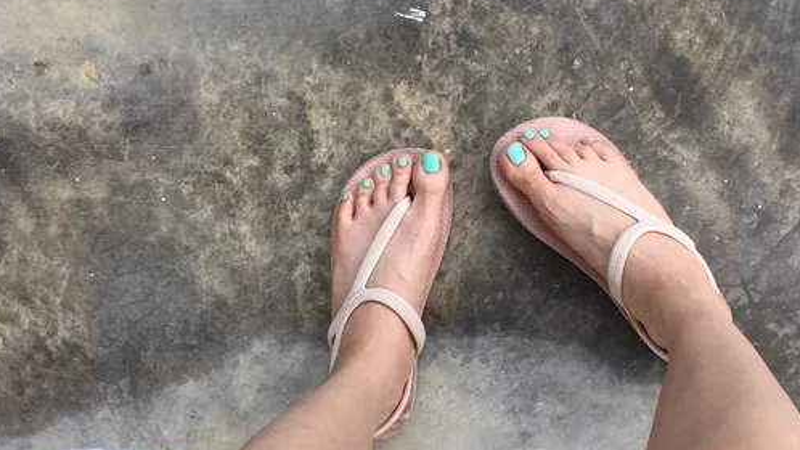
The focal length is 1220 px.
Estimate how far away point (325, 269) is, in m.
1.08
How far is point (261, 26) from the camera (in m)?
1.05
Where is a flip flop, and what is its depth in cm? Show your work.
Pixel: (384, 293)
Opposite edges: (384, 437), (394, 151)
Apparent size = √((394 - 384)² + (437 - 151)²) = 286 px
True size ≈ 24.5 cm
Distance from the camera = focal length · true size / apparent size = 1220 · 24.5 / 286 = 104.5 cm
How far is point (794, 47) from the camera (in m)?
1.05
